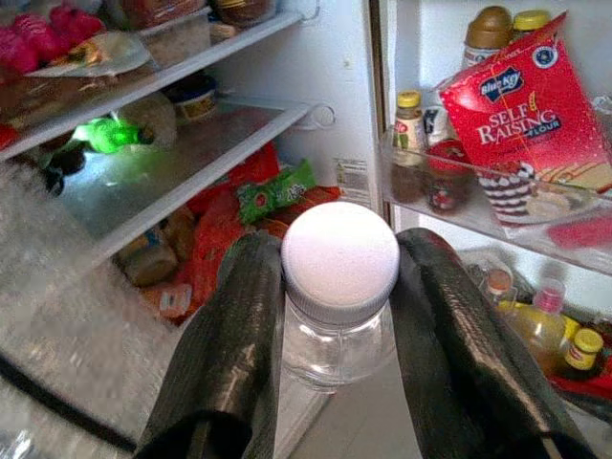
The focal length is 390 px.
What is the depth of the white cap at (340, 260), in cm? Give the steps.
Actual span: about 2.9 cm
Edges: (340, 202), (340, 324)
Apparent span = 324 - 202 = 122 px
Distance from the camera = focal length * actual span / apparent span = 390 * 2.9 / 122 = 9.3 cm
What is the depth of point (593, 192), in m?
0.403
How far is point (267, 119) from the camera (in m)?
0.660
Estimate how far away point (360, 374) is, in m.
0.122
